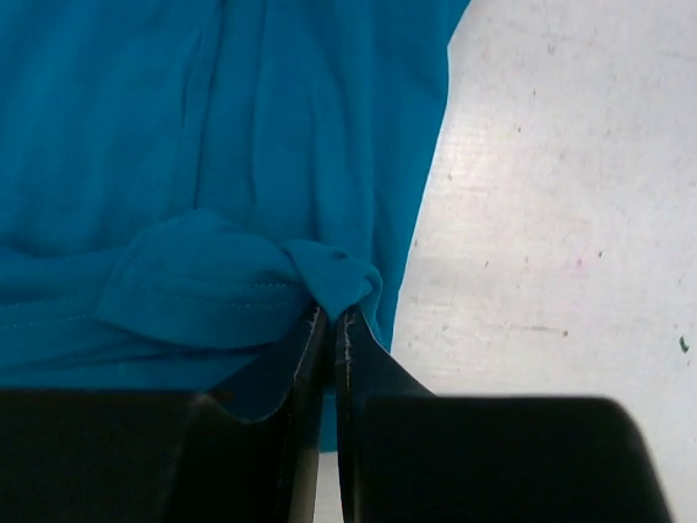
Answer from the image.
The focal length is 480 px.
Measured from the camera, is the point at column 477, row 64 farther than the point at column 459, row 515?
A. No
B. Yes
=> B
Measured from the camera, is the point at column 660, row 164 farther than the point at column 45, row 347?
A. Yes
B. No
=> A
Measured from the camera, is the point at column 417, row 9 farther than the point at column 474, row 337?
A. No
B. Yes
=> A
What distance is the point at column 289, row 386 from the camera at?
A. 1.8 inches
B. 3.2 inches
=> B
